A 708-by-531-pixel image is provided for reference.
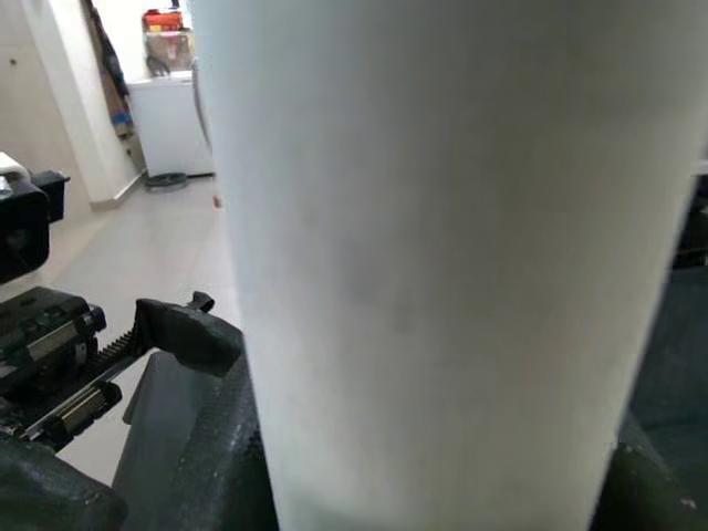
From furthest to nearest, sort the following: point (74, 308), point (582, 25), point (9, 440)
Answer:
point (74, 308)
point (9, 440)
point (582, 25)

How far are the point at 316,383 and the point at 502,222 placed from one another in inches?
1.12

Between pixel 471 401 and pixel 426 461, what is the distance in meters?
0.011

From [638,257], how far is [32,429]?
7.85 inches

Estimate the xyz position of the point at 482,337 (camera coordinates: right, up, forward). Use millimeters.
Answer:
(14, -8, 47)

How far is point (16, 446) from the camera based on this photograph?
131 mm

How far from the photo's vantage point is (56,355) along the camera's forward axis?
177 millimetres

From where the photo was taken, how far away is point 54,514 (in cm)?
11.9

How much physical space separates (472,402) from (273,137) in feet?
0.120

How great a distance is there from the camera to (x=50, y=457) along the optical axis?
130 millimetres

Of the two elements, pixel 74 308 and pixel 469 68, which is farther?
pixel 74 308

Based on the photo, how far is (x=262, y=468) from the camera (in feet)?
0.203

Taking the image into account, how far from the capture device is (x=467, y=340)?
0.156ft

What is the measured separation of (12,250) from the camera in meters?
0.168

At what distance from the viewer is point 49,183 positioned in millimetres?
181

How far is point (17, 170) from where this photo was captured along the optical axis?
0.167 metres

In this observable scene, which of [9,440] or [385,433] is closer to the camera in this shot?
[385,433]

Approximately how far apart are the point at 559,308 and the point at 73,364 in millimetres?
199

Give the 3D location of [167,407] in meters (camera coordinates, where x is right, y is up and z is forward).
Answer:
(-0.126, -0.098, 0.296)

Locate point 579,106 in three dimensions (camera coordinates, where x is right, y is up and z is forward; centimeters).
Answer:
(2.0, 1.4, 3.9)

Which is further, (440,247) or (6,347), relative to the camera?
(6,347)

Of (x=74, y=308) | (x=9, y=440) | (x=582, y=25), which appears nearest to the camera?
(x=582, y=25)
